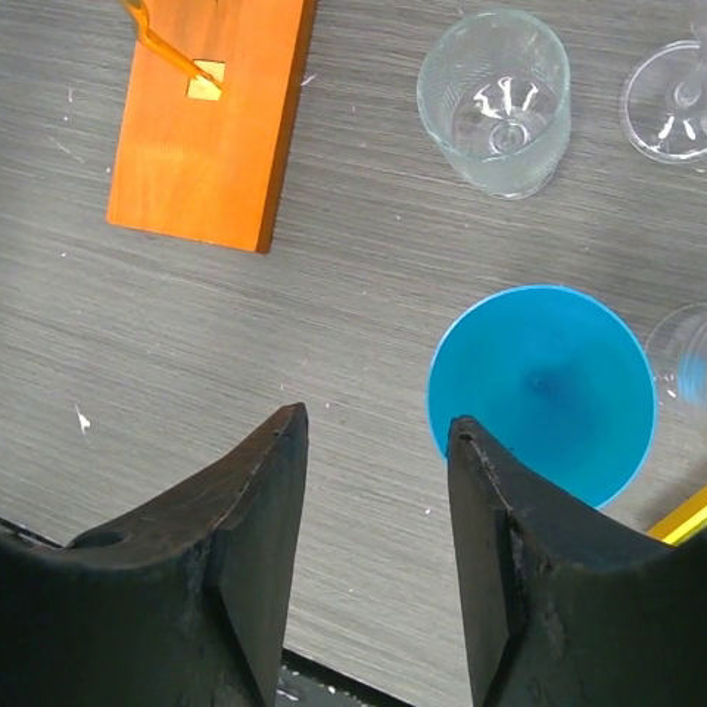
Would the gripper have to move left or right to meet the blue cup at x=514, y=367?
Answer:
Right
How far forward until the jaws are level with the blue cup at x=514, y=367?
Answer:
81mm
